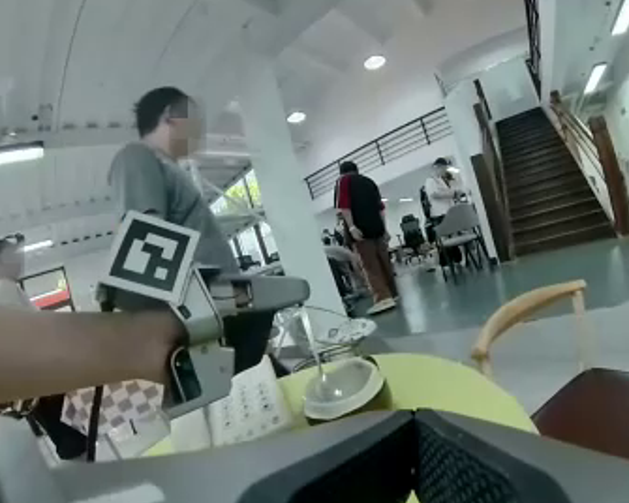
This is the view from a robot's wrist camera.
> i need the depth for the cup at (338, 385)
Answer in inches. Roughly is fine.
Approx. 11in
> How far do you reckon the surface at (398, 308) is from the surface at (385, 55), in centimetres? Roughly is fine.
Approx. 686cm
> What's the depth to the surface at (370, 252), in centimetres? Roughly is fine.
Approx. 265cm
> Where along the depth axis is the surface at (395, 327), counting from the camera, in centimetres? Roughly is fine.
Approx. 200cm
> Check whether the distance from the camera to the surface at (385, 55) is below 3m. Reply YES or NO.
NO
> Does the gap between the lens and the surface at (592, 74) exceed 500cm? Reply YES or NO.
NO
